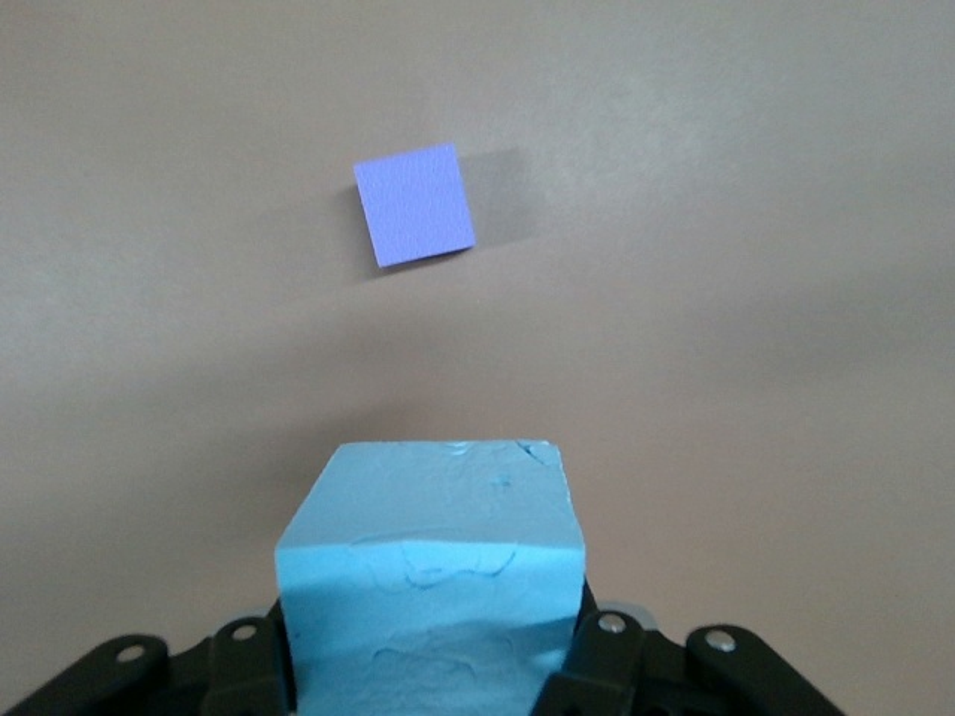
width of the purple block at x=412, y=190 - 58mm
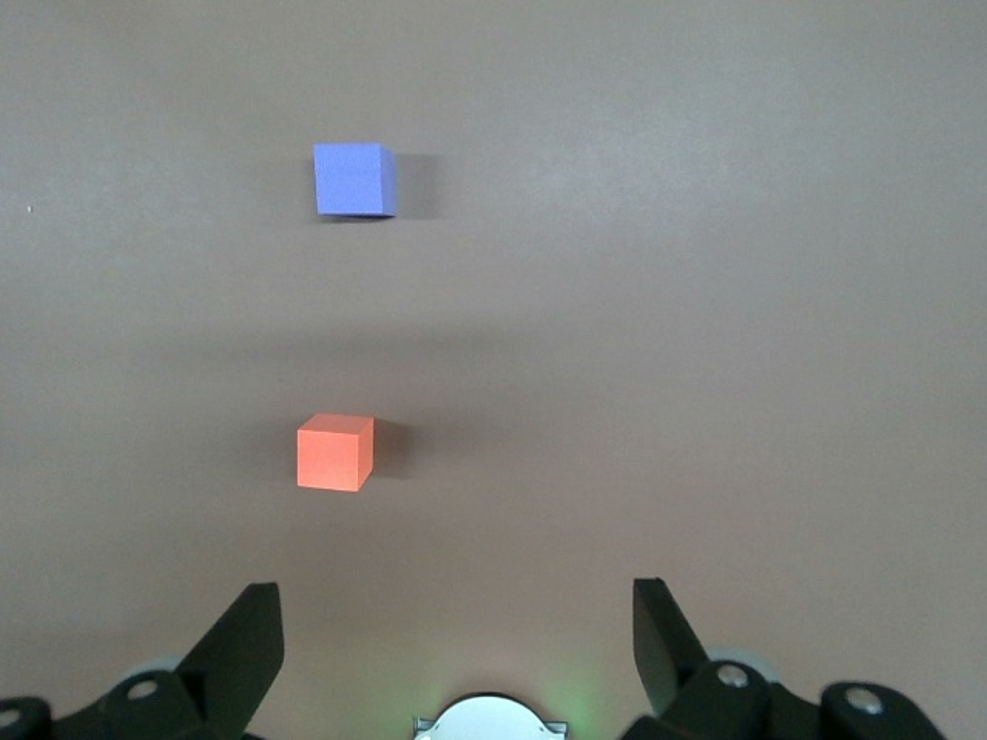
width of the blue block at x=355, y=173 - 72mm
